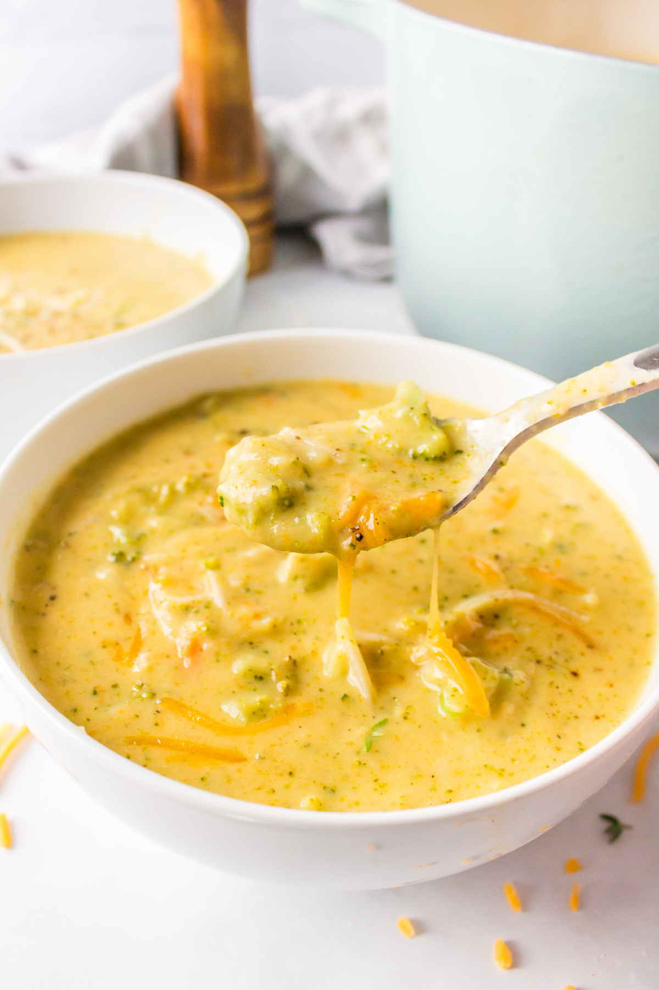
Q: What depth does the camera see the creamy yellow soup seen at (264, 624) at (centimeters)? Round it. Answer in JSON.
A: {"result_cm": 32}
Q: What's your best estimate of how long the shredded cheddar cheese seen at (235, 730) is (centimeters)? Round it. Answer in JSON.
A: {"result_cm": 3}
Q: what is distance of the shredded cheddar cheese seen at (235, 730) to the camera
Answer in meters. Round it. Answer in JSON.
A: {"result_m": 0.30}
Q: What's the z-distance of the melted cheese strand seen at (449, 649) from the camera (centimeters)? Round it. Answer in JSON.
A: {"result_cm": 31}
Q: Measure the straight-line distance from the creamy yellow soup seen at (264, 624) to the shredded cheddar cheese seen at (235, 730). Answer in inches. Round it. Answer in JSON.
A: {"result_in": 1}
